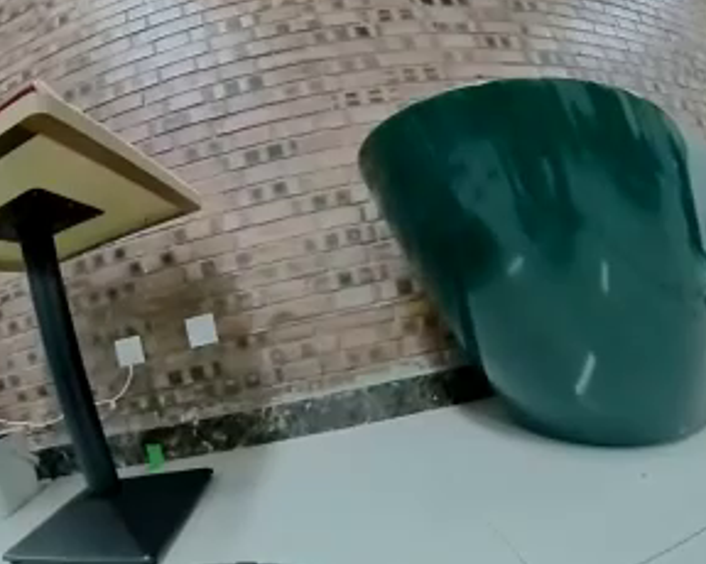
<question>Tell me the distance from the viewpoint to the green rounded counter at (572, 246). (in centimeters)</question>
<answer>Around 57.8 centimeters.</answer>
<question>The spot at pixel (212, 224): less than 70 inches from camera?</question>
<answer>yes</answer>
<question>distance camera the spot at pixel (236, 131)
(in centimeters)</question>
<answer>Maybe 108.2 centimeters.</answer>
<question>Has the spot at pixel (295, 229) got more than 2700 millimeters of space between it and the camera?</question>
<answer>no</answer>
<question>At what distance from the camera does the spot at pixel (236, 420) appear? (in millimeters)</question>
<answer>It's about 997 millimeters away.</answer>
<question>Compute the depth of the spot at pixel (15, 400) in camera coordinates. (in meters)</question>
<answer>About 0.879 meters from the camera.</answer>
